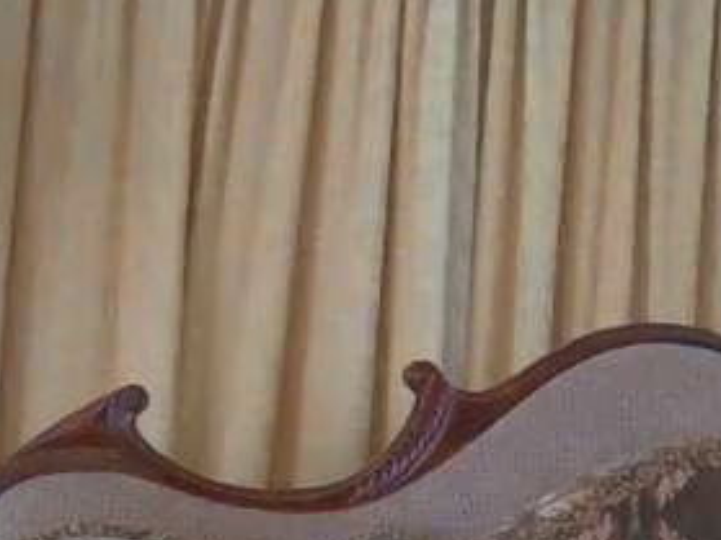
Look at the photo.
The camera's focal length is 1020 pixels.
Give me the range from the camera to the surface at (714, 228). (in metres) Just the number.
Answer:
2.74
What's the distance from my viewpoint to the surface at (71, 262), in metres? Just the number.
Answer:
2.41
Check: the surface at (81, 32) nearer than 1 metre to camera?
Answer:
No.
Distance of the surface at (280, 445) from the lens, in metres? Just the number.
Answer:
2.47
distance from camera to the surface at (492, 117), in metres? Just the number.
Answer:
2.64
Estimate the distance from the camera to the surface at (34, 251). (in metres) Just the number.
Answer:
2.40
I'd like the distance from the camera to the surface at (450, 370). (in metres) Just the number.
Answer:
2.49
